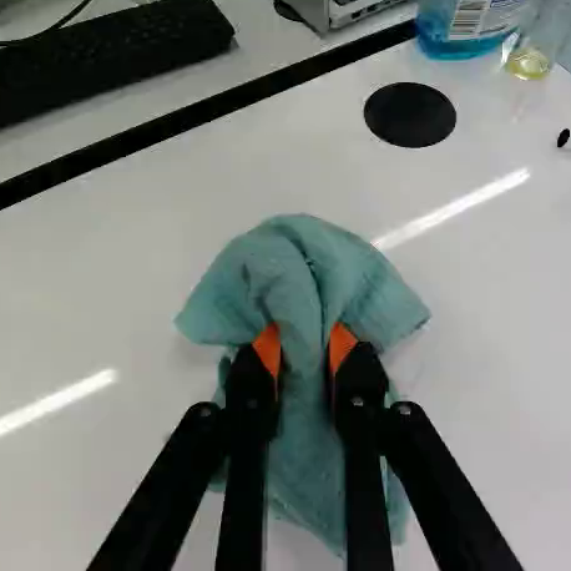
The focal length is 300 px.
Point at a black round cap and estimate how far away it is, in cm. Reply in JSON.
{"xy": [410, 114], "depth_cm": 29.4}
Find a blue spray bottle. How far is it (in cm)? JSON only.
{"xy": [475, 10], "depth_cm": 27.6}
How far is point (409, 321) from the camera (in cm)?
16.3
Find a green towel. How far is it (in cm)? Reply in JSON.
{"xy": [309, 266], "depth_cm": 14.7}
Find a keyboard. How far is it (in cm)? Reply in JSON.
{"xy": [54, 79], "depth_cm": 29.1}
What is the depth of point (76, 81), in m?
0.297
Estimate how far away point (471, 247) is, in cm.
24.0
